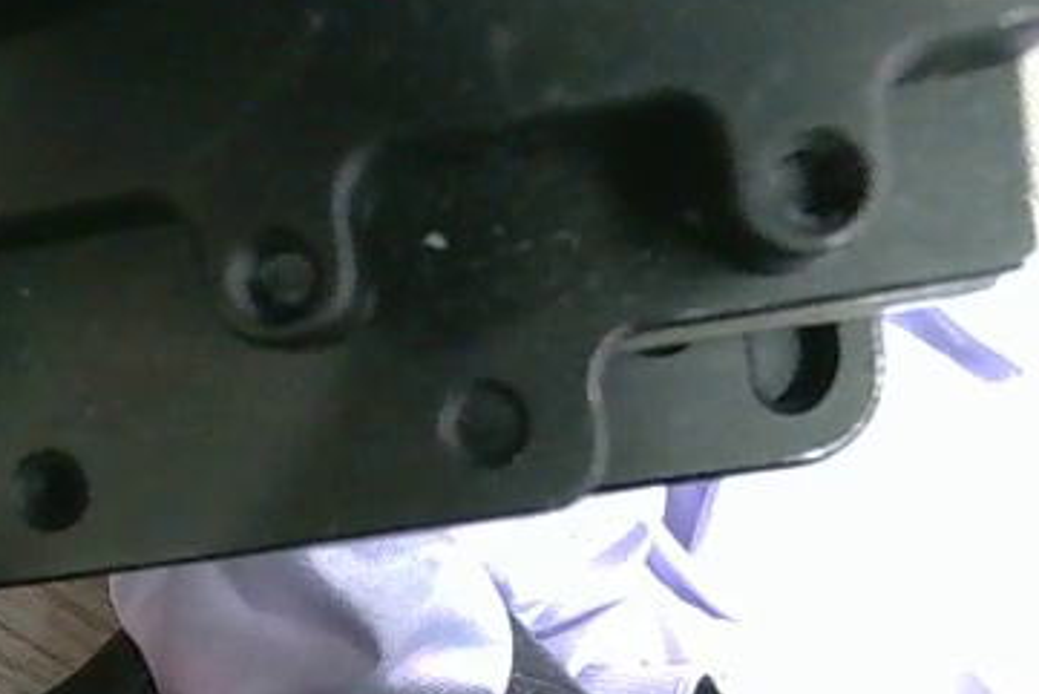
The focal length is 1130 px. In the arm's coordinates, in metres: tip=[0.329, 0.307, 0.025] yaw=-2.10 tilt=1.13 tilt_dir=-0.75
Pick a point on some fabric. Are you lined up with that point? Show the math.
Fabric: at (922, 629)
Where the gripper would land if it went straight down: (300, 633)
Error right in the image ≈ 0.133 m
Error up in the image ≈ 0.007 m
Image right, in the arm's axes = (cos(yaw), sin(yaw)) = (cos(-2.10), sin(-2.10)) = (-0.505, -0.863)
Image up, in the arm's axes = (-sin(yaw), cos(yaw)) = (0.863, -0.505)
Move = error right × image right + error up × image up = 0.133 × (-0.505, -0.863) + 0.007 × (0.863, -0.505) = (-0.061, -0.118) m
Goal = tip + move = (0.329, 0.307) + (-0.061, -0.118) = (0.268, 0.189) m
Length of the move = √((-0.061)² + (-0.118)²) = 0.133 m
Lined up (within 0.02 m)? 0.133 ≥ 0.02, so no
